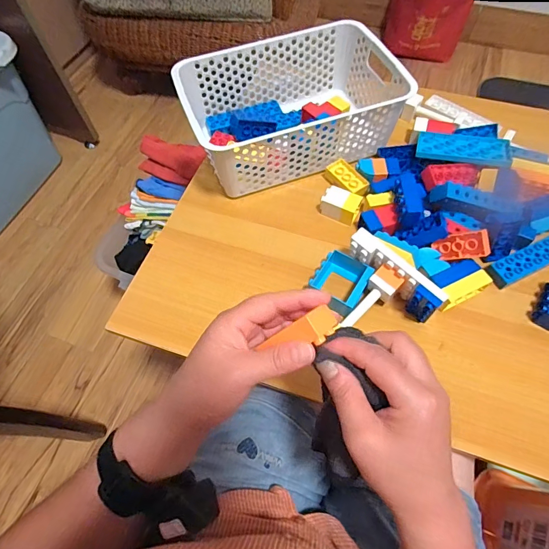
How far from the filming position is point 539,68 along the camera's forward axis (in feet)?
5.107

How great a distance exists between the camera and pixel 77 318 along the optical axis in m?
1.023

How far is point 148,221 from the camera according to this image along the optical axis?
2.727 ft

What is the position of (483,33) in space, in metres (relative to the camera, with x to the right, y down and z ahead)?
(0.902, -1.041, 1.600)

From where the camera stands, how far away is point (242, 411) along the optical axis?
0.454 meters

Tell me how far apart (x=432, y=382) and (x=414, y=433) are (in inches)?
1.57

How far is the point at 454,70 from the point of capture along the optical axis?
1560 millimetres

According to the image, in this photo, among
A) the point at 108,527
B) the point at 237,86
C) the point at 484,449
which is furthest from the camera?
the point at 237,86

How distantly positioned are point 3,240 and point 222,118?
3.031 feet

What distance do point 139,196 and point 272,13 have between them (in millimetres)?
731

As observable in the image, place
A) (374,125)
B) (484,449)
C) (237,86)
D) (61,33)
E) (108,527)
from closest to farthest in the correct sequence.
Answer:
(108,527)
(484,449)
(374,125)
(237,86)
(61,33)

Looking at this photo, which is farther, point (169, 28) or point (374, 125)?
point (169, 28)

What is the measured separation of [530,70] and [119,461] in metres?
2.024

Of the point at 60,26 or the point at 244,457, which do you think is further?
the point at 60,26

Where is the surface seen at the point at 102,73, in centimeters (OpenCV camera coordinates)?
(-72.0, -84.0, 155.0)

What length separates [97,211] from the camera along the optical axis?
1.204 meters

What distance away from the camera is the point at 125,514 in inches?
11.45

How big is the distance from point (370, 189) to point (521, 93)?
715 mm

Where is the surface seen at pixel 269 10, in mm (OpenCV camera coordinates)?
(-16, -786, 1102)

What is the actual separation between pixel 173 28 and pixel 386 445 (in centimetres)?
134.7

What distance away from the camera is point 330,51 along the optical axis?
622mm

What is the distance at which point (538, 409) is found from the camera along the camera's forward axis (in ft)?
1.363

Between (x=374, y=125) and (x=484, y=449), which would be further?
(x=374, y=125)
